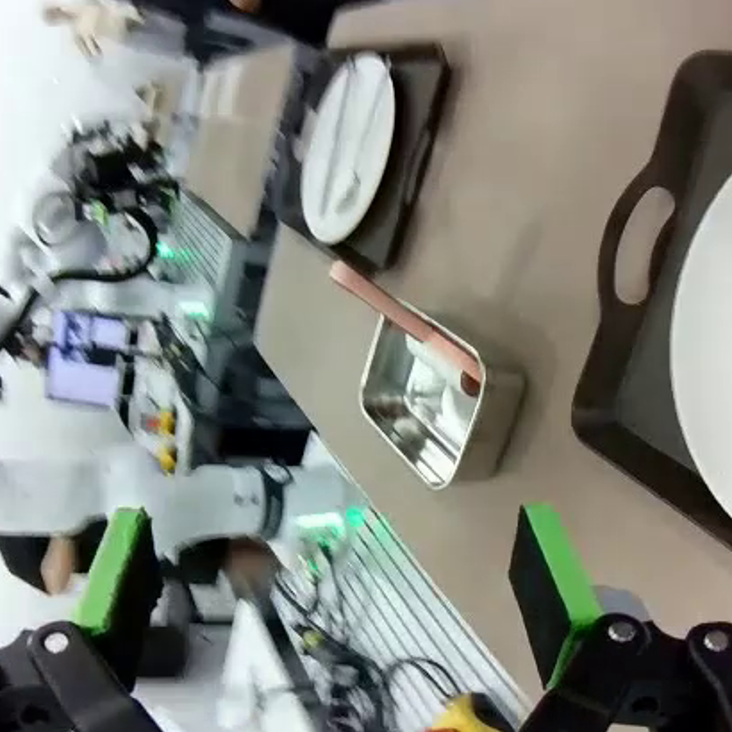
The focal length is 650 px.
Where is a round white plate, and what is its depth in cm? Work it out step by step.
Position in the image: (343, 170)
Endpoints: (323, 240), (374, 54)
Size in pixels = √((374 − 323)² + (240 − 54)²) = 193 px
Physical size ≈ 26.5 cm
Depth = focal length × physical size ÷ size in pixels = 650 × 26.5 ÷ 193 = 89.2 cm
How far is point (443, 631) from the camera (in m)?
0.821
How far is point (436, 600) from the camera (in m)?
0.843
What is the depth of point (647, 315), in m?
0.423
